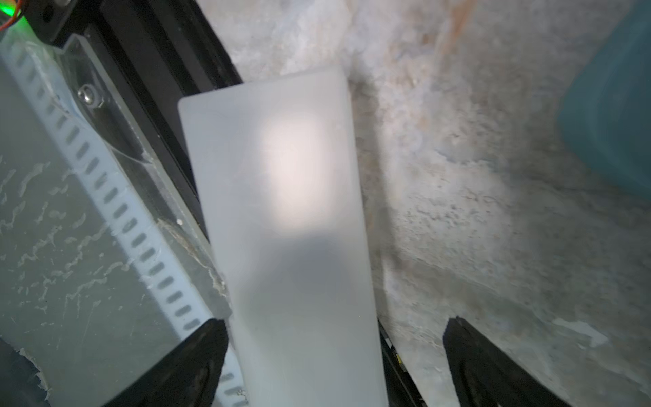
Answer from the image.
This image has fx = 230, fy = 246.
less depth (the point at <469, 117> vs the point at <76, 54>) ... The point at <469, 117>.
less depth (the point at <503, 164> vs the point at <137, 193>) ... The point at <503, 164>.
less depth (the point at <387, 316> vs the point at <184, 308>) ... The point at <387, 316>.
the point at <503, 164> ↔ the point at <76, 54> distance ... 23 cm.
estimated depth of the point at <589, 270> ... 10 cm.
